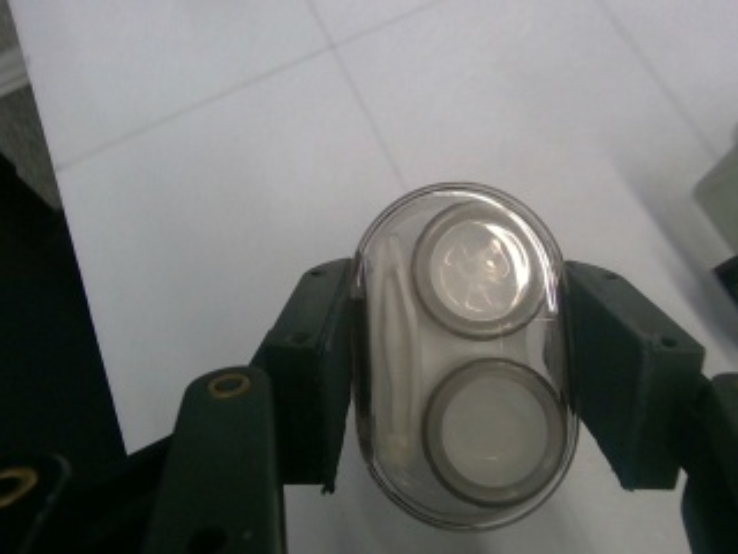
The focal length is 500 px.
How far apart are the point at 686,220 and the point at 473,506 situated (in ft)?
0.391

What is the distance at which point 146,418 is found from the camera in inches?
6.08

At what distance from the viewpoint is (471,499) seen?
0.073 m

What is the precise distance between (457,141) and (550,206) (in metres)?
0.037

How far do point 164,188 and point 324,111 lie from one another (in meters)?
0.060

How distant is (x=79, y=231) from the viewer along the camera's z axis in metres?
0.176

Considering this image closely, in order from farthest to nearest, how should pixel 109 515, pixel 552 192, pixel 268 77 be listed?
pixel 268 77 → pixel 552 192 → pixel 109 515

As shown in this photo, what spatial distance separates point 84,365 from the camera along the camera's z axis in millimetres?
173

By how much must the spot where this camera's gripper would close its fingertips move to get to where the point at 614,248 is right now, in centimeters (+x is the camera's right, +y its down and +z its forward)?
(5.6, -1.5, 3.5)

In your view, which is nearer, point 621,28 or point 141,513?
point 141,513

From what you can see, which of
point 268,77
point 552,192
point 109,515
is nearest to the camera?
point 109,515

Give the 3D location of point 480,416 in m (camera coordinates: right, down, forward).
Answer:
(0.017, 0.021, 0.074)

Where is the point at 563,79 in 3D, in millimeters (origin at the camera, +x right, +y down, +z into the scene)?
(66, -67, 164)

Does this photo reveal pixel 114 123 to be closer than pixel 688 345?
No

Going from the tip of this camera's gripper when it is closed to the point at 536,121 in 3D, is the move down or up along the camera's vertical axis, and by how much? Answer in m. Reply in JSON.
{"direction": "up", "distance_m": 0.058}

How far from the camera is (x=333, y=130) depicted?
0.565ft

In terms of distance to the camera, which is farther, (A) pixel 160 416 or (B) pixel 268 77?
(B) pixel 268 77

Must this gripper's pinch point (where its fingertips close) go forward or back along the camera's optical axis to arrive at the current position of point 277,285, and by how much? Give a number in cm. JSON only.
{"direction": "forward", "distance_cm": 4.9}

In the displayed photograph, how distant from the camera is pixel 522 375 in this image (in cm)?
7.5

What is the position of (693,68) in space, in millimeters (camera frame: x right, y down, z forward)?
(108, -70, 158)

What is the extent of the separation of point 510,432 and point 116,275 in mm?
142

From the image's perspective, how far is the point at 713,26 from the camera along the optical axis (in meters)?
0.160

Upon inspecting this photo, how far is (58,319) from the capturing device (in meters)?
0.187

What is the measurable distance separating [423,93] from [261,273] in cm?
8.1

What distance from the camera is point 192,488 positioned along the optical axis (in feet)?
0.170

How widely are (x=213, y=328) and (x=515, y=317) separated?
0.355 feet

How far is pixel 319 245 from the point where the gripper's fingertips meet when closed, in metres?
0.063
